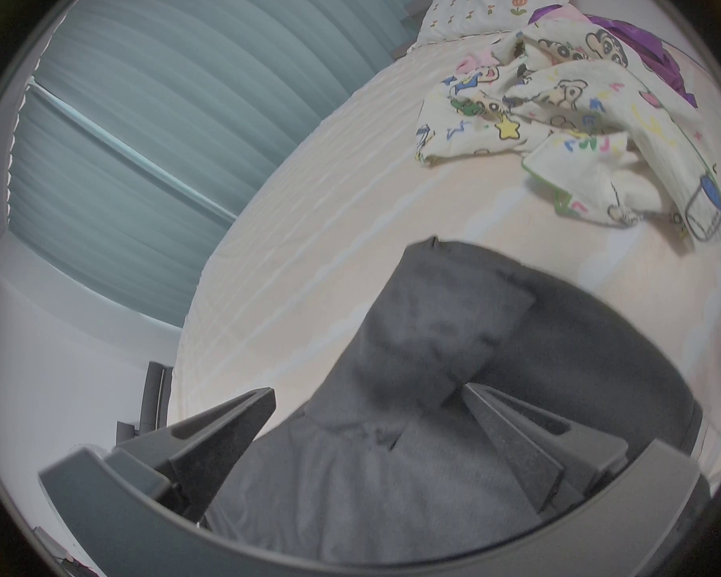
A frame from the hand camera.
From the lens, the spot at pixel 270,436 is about 17 centimeters away.
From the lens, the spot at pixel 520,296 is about 9 centimeters away.
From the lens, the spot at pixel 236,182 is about 109 centimeters away.
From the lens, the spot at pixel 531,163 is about 9 centimeters away.
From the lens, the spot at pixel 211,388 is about 32 centimeters away.
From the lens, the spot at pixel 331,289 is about 21 centimeters away.
